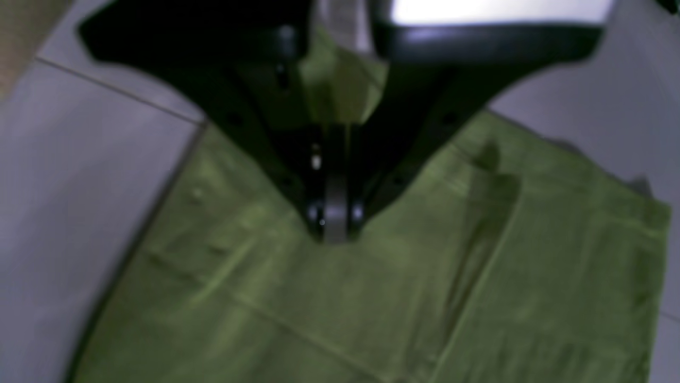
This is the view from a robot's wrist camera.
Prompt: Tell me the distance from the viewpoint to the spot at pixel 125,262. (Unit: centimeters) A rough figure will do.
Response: Its depth is about 11 centimeters.

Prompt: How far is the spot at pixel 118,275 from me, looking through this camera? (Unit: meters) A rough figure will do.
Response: 0.10 meters, roughly.

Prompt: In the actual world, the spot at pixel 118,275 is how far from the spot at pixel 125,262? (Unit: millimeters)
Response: Roughly 5 millimeters.

